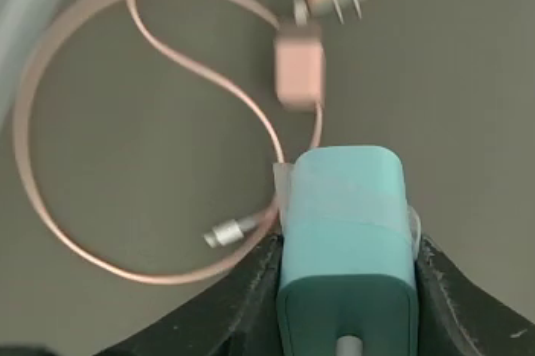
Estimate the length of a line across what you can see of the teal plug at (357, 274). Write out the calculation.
Actual size: about 2.6 cm
Edges: (281, 274), (413, 274)
Apparent size = 413 - 281 = 132 px
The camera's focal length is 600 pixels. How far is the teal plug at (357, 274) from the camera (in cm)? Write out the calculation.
Depth = focal length * actual size / apparent size = 600 * 2.6 / 132 = 11.8 cm
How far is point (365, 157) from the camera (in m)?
0.140
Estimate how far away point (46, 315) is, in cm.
34.3
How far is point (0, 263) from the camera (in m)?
0.343
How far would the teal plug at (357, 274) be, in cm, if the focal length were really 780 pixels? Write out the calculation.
Depth = focal length * actual size / apparent size = 780 * 2.6 / 132 = 15.4 cm
